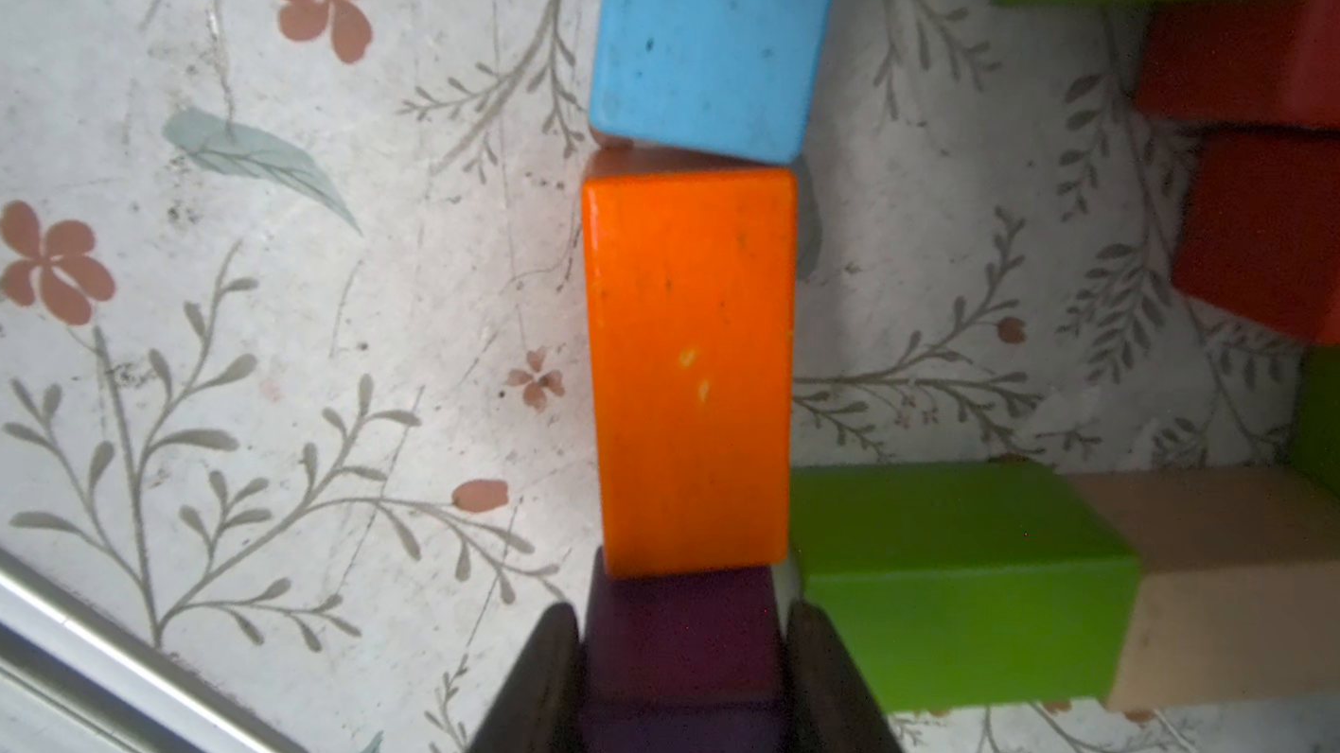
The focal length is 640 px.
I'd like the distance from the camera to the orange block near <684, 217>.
Around 3.3 inches.
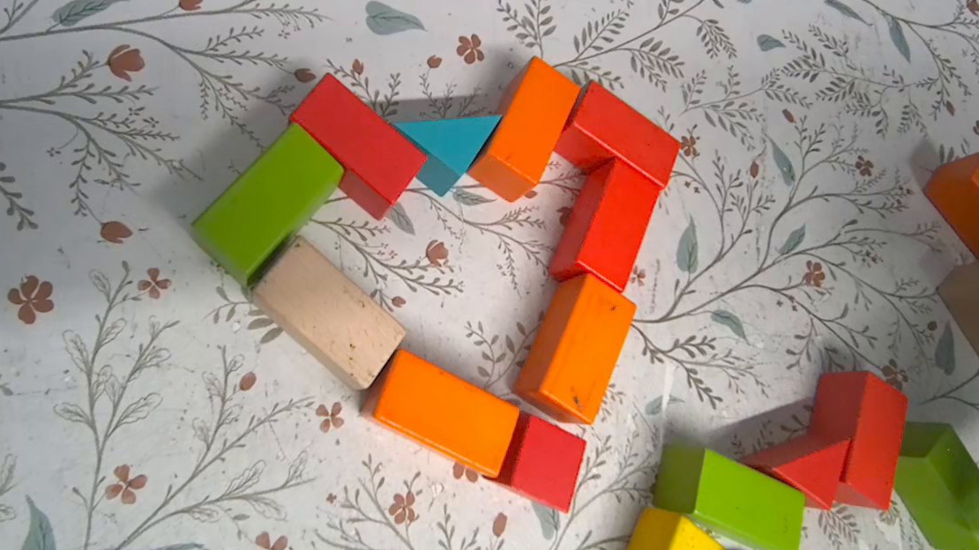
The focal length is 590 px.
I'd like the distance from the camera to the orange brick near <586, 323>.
Around 10.8 inches.
